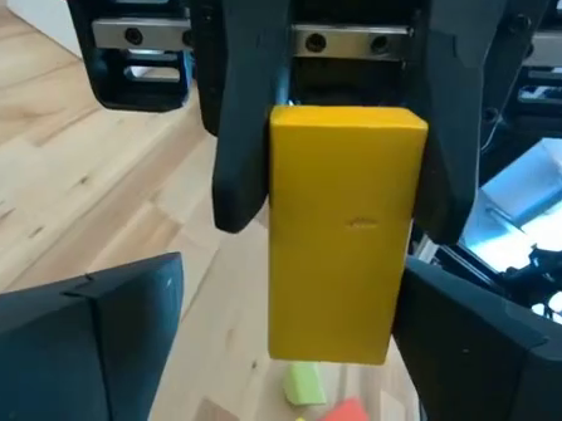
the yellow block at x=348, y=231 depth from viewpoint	9 cm
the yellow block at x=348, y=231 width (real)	3 cm
